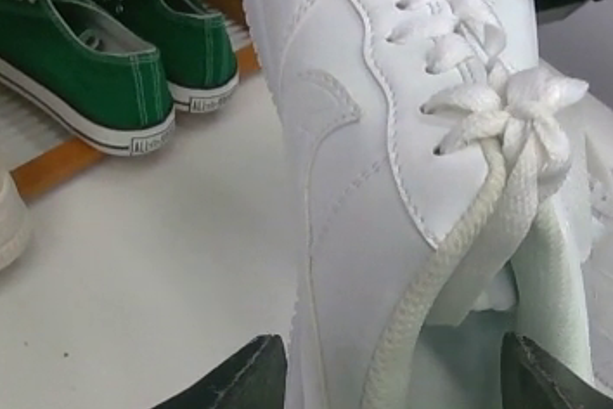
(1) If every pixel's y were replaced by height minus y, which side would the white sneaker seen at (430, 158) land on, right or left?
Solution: right
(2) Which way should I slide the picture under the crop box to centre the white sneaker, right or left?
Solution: left
